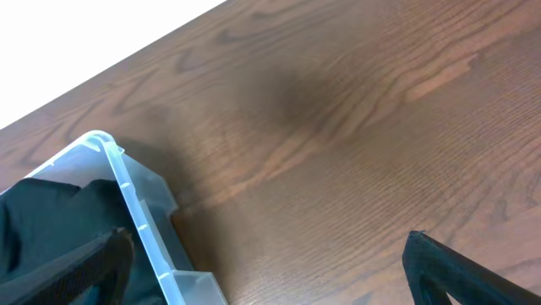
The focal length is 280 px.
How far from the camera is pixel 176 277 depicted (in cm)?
24.8

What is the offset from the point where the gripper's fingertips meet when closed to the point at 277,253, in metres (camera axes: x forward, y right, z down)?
(0.261, 0.013, 0.098)

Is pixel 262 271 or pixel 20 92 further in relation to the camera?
pixel 20 92

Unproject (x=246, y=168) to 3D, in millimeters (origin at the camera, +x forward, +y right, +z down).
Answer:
(402, -32, 24)

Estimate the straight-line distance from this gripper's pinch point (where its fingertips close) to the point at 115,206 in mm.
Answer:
233

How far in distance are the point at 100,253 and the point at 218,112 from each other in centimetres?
37.6

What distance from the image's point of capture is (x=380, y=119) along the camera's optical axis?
0.38m

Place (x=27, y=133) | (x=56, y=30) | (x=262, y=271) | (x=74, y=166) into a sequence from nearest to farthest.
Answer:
(x=74, y=166), (x=262, y=271), (x=56, y=30), (x=27, y=133)

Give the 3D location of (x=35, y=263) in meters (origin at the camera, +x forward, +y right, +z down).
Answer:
(0.269, -0.231, 0.111)

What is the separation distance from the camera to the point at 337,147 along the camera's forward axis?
0.38 m

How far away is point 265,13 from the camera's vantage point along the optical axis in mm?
487

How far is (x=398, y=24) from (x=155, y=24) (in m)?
0.42

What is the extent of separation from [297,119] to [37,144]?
1.579ft

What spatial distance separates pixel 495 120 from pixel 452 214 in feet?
0.45

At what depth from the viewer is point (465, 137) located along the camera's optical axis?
351mm

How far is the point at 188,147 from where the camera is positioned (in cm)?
43.3

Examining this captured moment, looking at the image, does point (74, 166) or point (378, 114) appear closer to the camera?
point (74, 166)

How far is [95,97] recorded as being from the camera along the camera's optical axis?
0.51 metres

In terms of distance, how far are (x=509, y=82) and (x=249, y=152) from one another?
0.36 meters

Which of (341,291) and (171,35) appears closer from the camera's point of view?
(341,291)

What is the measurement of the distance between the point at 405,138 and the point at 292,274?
232 millimetres

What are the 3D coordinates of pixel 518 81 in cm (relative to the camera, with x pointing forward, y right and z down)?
(35.9, 33.1, -9.2)

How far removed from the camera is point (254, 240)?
367 millimetres

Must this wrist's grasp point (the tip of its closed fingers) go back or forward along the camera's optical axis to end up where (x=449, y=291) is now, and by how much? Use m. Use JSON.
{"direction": "back", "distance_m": 0.023}

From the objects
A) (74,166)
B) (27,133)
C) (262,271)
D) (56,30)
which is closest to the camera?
(74,166)

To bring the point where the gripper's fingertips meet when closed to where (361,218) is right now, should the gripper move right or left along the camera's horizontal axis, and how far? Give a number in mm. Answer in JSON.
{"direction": "right", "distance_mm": 119}

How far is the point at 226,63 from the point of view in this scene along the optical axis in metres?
0.47
